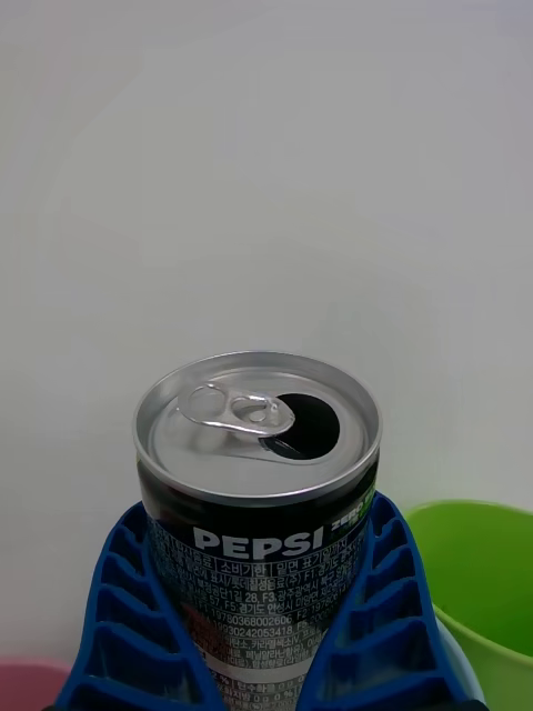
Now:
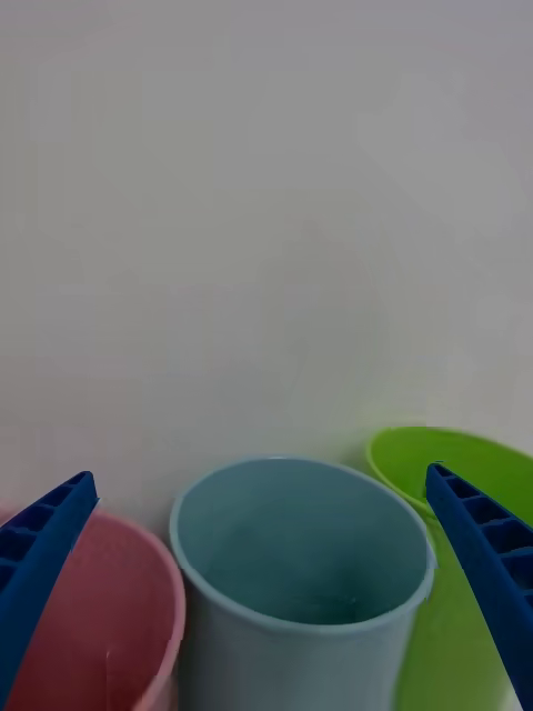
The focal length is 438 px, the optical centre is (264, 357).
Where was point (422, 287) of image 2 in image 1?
[440, 345]
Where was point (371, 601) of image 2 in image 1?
out of view
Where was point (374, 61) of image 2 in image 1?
[369, 106]
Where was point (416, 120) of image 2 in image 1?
[422, 165]
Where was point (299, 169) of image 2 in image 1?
[289, 231]
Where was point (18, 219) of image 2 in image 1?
out of view
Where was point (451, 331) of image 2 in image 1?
[477, 389]
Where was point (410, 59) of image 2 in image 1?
[409, 101]
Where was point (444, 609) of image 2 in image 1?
out of view
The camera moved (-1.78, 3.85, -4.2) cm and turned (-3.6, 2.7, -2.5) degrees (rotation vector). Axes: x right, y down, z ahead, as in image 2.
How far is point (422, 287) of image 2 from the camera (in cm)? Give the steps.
In image 1: (440, 345)
Lens distortion: small
Without the rotation = (440, 345) rotated by (3.6, -2.7, 2.5) degrees = (418, 325)
Disparity in y = 325 − 287 = 38 px
Pixels from centre = 325 − 357 = -32 px
Depth = (focal length × move down − pixels from centre × move ahead) ÷ disparity = (438 × 3.85 − (-32) × (-4.2)) ÷ 38 = (1686.3 − 134.4) ÷ 38 = 1551.9 ÷ 38 = 40.8 cm
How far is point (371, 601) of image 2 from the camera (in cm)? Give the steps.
In image 1: out of view, so can't triangulate
Estimated depth ≈ 32.4 cm
